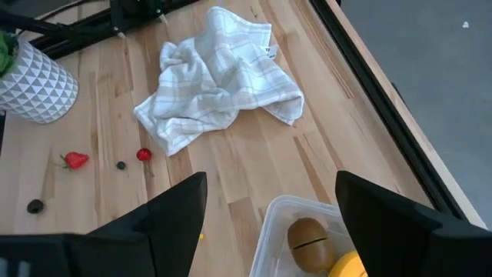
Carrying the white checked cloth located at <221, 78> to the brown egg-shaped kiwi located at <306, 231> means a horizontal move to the right in the frame.
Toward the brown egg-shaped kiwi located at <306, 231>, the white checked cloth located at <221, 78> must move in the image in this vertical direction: down.
